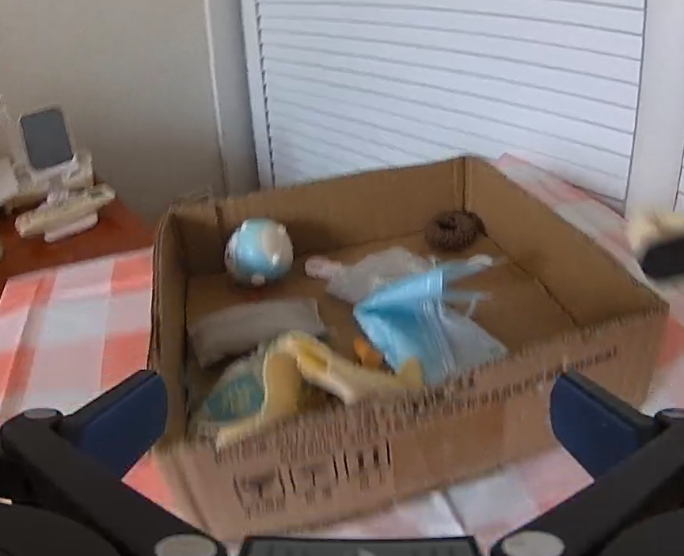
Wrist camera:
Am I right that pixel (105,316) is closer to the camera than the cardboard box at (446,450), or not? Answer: No.
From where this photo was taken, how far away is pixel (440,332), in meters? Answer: ~0.339m.
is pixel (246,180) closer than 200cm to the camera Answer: Yes.
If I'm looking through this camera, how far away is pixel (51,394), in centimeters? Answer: ~35.2cm.
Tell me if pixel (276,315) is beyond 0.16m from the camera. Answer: Yes.
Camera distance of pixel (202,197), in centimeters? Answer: ~110.4cm.
